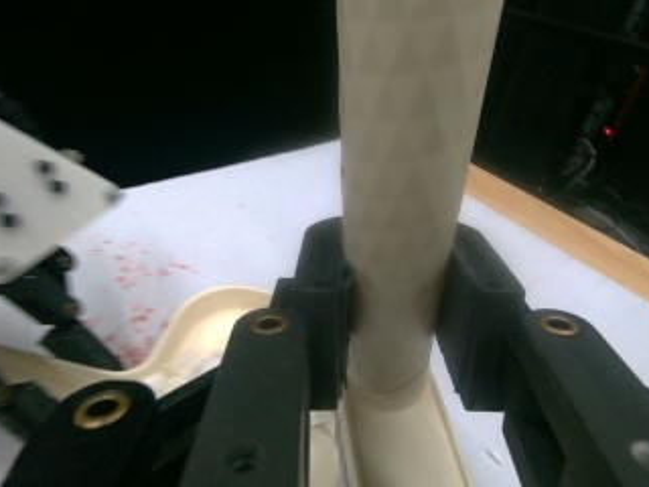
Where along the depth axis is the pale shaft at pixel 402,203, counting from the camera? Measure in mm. around 73 millimeters
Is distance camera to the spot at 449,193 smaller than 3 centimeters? no
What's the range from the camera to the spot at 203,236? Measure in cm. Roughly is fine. around 35 centimeters
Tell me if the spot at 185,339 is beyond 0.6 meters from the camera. no
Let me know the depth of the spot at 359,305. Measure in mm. around 90 millimeters
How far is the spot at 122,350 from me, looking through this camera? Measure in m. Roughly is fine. around 0.26 meters
